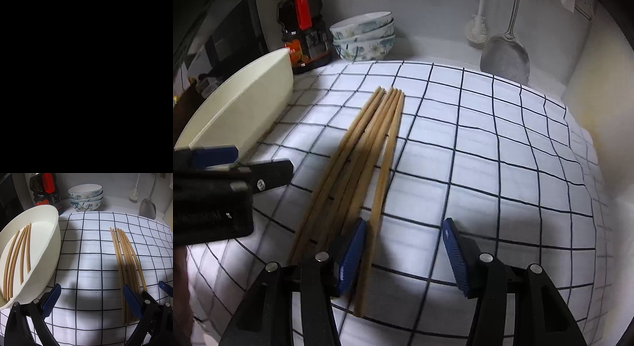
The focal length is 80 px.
- How far does the camera sit from the tray at (45,266)? Answer in a sentence.
- It's roughly 0.104 meters from the lens.
- Depth-wise, which is further back, point (52,293) or point (48,264)? Answer in a sentence.
- Point (48,264) is farther.
- distance the tray at (45,266) and point (73,265)
Tell me briefly.
- Around 0.071 meters.
